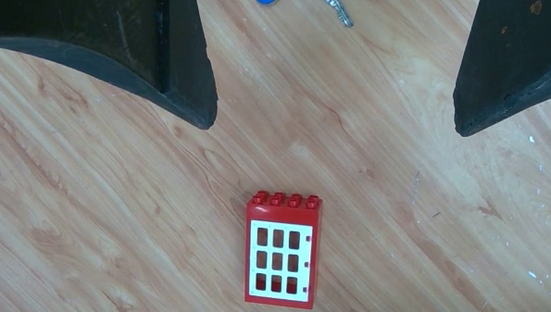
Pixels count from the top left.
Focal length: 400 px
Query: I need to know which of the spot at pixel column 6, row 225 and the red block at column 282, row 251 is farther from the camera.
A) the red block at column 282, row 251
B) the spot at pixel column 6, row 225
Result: B
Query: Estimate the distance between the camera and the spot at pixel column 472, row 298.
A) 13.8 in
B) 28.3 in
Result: A
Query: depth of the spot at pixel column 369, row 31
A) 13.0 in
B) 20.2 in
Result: A
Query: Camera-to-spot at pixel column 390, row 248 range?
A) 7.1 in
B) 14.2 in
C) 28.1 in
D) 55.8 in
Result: B
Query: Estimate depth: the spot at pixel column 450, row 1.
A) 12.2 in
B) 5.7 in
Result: A
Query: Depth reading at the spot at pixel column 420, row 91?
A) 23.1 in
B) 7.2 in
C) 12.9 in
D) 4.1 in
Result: C
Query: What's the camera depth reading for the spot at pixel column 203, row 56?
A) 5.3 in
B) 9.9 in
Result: A
